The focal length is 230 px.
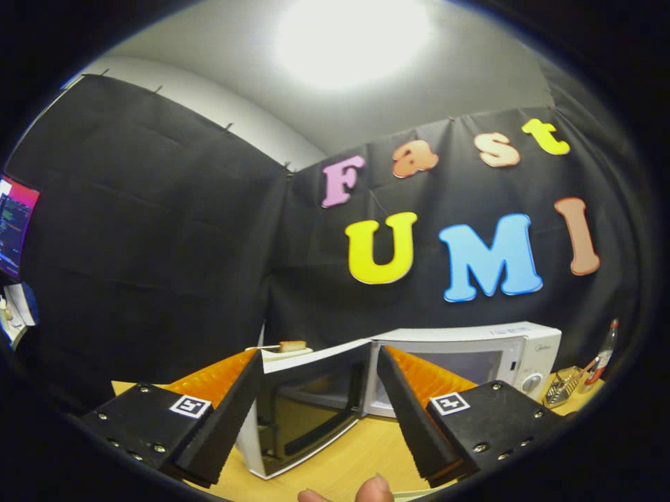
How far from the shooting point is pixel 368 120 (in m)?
1.826

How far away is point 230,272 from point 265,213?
41.9 centimetres

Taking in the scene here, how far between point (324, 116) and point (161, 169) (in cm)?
161.4

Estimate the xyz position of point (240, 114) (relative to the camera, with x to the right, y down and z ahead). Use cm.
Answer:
(-71.7, -124.8, 138.0)

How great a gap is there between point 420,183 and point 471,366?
2.633 feet

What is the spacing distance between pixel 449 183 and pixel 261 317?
1.085 m

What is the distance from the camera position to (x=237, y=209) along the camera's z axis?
40.49 inches

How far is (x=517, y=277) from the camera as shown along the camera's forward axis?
0.543 m

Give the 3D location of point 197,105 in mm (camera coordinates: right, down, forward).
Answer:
(-924, -1182, 1041)

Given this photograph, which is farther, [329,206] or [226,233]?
[329,206]

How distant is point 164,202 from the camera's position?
71.6 centimetres

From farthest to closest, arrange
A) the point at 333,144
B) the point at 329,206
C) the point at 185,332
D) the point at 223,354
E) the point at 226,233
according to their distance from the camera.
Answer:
the point at 333,144 → the point at 329,206 → the point at 226,233 → the point at 223,354 → the point at 185,332

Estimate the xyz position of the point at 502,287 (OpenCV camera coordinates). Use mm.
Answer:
(525, 122, 564)

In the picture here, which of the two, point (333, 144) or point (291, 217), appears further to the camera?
point (333, 144)

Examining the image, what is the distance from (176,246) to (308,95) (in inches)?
67.70

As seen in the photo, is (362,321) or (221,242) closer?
(362,321)

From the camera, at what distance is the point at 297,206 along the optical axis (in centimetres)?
123.4

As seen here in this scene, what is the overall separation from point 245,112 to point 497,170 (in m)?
1.796

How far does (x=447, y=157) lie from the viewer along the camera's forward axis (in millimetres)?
834

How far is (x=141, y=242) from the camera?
2.048 ft

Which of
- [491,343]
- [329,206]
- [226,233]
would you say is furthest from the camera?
[329,206]

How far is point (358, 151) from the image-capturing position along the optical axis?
1164 mm

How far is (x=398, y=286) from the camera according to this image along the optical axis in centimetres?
78.1
